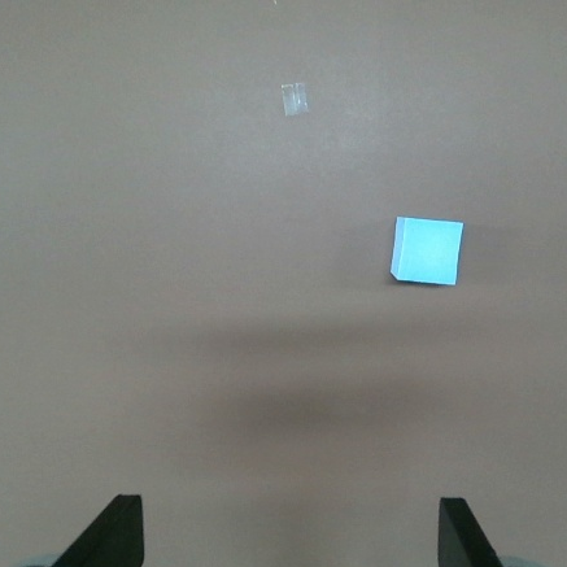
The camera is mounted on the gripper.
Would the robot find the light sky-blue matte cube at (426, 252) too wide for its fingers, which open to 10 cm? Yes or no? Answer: no
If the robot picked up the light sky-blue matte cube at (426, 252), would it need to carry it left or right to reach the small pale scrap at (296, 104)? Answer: left
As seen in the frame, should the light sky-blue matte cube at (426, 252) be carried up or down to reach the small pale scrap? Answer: up
